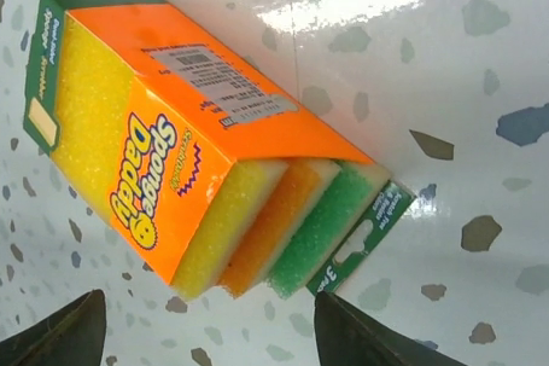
Q: What's the remaining forward stroke to the sponge pack @ 218,178? Reply in plain English.
A: About 1.5 inches along the axis.
